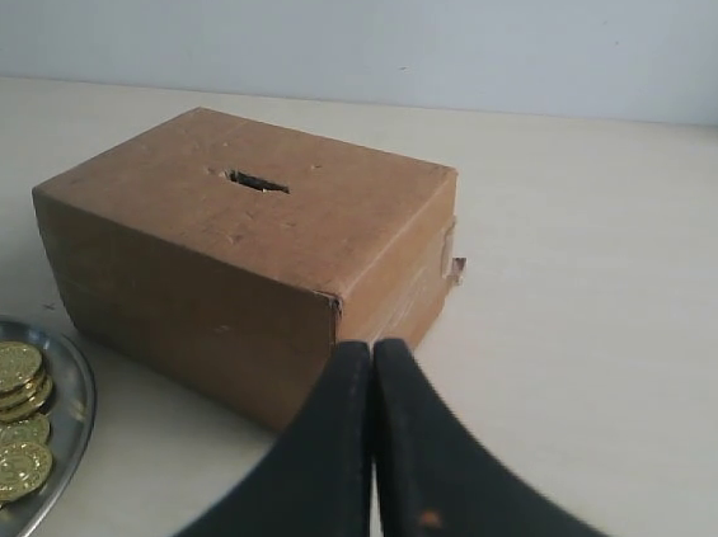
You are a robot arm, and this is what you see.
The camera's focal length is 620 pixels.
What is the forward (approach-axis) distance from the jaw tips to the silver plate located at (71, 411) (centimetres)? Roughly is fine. 18 centimetres
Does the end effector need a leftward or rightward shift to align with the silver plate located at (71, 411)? left
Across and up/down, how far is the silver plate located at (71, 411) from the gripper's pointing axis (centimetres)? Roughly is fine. 15 centimetres left; 14 centimetres down
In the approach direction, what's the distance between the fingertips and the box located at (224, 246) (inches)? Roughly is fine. 6 inches
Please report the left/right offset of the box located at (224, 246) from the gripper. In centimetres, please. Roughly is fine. 6 centimetres left
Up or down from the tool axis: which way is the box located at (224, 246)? down
